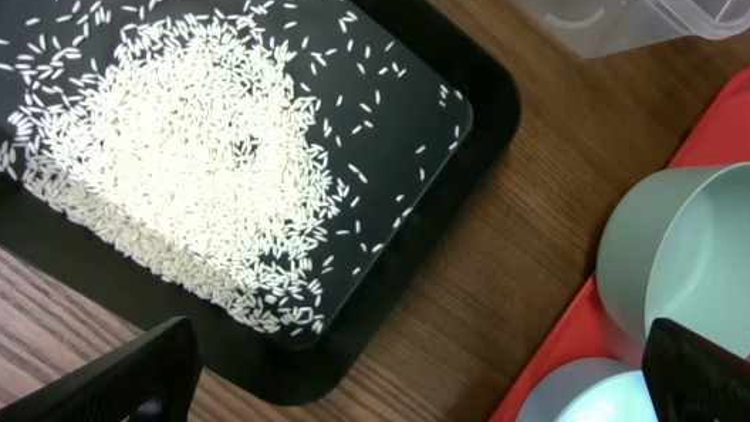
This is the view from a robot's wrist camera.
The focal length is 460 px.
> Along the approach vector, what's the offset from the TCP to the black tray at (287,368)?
9.1 cm.
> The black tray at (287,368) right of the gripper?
Nope.
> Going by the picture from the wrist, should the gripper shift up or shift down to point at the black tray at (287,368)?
Down.
